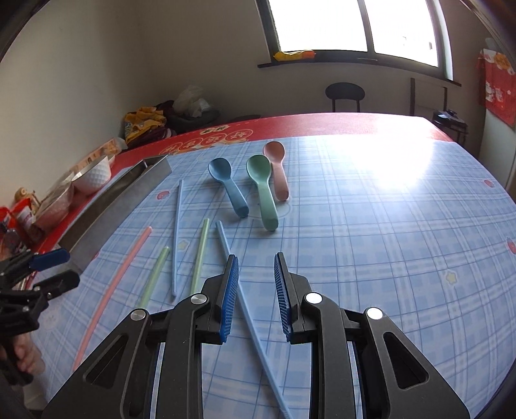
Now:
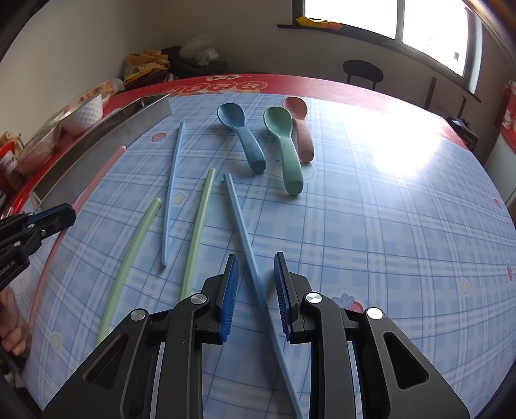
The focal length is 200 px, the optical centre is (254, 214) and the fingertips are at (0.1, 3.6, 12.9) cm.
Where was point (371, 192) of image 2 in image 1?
[341, 215]
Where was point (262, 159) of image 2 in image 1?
[244, 205]
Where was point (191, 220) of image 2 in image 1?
[193, 261]
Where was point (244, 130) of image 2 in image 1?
[230, 182]
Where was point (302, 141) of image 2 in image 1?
[277, 183]
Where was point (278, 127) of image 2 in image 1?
[259, 173]
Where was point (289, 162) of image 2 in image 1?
[265, 204]
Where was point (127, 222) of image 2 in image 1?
[144, 267]
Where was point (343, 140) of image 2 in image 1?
[318, 172]
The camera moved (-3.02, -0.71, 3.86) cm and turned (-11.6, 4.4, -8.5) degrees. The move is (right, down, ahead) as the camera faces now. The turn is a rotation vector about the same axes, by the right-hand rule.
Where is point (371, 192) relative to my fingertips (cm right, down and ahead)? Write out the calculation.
In image 1: (341, 215)
Lens distortion: too large to triangulate
Depth by eye ≈ 16.5 cm
Right of the camera ≈ 11.0 cm
Down from the camera ≈ -2.0 cm
From the fingertips = (right, down, depth) - fingertips = (11.0, -2.0, 16.5) - (0.1, 3.6, 12.9) = (10.9, -5.6, 3.6) cm
Between the fingers? no
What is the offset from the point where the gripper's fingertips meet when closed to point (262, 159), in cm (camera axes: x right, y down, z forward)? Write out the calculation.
In image 1: (244, 205)
Lens distortion: small
Without the rotation = (244, 205) rotated by (11.6, -4.4, 8.5) degrees = (233, 161)
Parallax in x = 233 - 262 = -29 px
Pixels from centre = 233 - 254 = -21 px
Depth = (focal length · move right - pixels from centre · move ahead) / parallax = (200 · (-3.02) - (-21) · 3.86) / (-29) = (-604 - (-81.06)) / (-29) = -522.94 / (-29) = 18.0 cm
Right of the camera = (x - centre x) · depth / focal length = (262 - 254) · 18.0 / 200 = 0.7 cm
Down from the camera = (y - centre y) · depth / focal length = (159 - 214) · 18.0 / 200 = -5.0 cm
From the fingertips = (right, down, depth) - fingertips = (0.7, -5.0, 18.0) - (0.1, 3.6, 12.9) = (0.6, -8.6, 5.1) cm
Between the fingers? no
